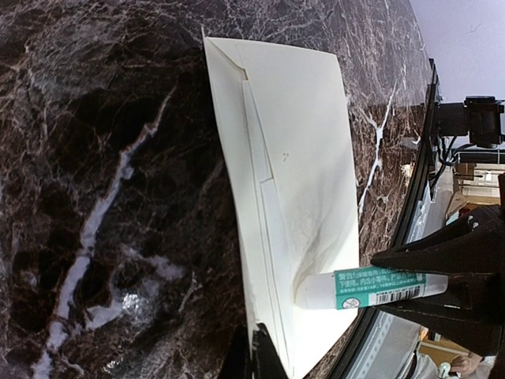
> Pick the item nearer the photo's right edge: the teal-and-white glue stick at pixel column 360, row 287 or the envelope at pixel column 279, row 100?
the teal-and-white glue stick
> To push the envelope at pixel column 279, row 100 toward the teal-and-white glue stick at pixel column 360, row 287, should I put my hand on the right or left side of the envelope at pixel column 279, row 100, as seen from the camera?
left
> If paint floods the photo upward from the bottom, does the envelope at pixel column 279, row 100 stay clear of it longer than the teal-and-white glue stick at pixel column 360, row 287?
yes
